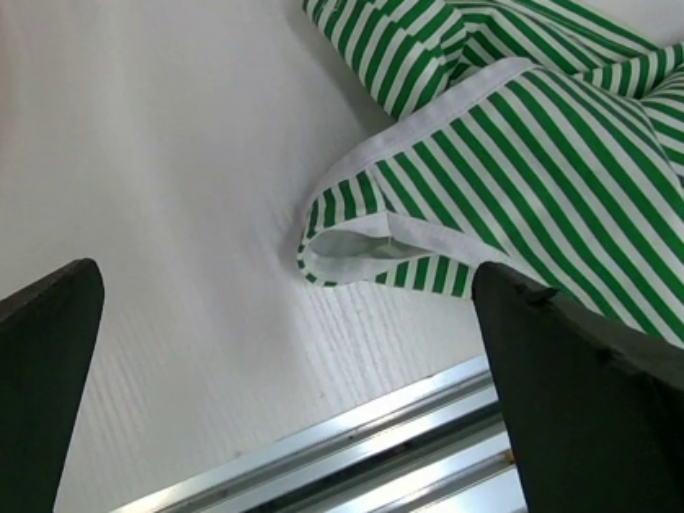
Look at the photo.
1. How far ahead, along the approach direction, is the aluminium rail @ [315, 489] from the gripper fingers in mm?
About 11 millimetres.
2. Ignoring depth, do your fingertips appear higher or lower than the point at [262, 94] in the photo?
Lower.
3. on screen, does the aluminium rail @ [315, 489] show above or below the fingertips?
Below.
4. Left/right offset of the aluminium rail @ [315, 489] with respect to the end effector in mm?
Right: 9 millimetres.
